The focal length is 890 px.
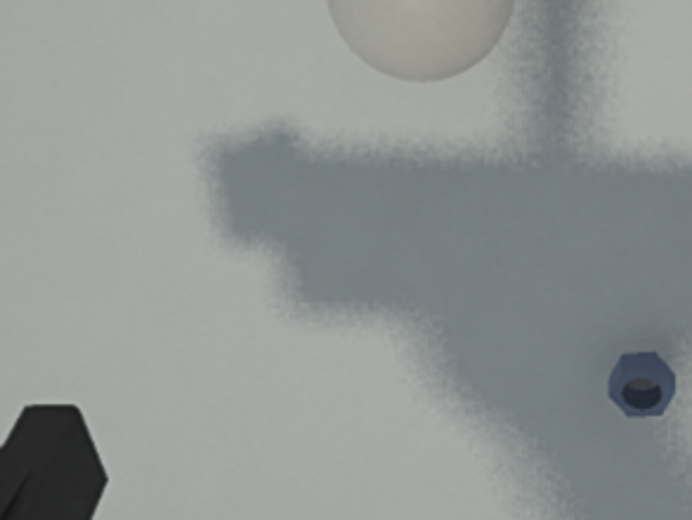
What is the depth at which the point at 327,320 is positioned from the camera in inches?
10.29

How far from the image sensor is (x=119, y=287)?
0.276 meters

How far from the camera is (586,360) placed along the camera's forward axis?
24.4cm

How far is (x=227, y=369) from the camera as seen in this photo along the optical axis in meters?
0.281

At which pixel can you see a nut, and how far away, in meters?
(641, 398), 0.241 meters

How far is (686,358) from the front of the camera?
0.235 metres
